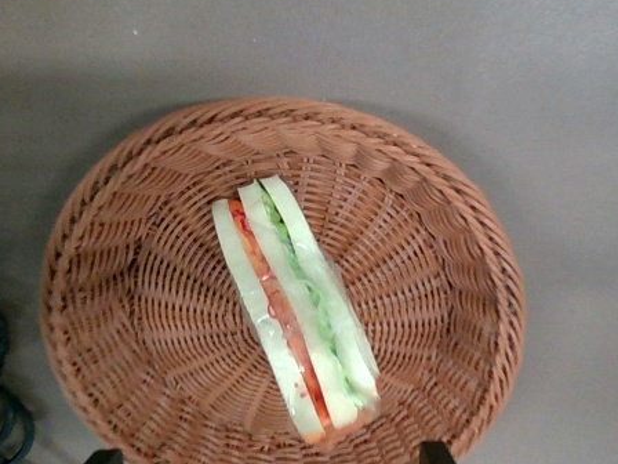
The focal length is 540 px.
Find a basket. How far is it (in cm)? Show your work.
Location: (437, 232)
Opposite edges: (44, 289), (525, 327)
Apparent size = √((525 − 44)² + (327 − 289)²) = 482 px
True size ≈ 28.8 cm
Distance = focal length × true size ÷ apparent size = 540 × 28.8 ÷ 482 = 32.3 cm
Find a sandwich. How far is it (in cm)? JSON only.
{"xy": [297, 305], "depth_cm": 28.1}
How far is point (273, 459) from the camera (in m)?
0.403
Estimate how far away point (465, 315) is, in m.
0.355
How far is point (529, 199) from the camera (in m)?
0.347
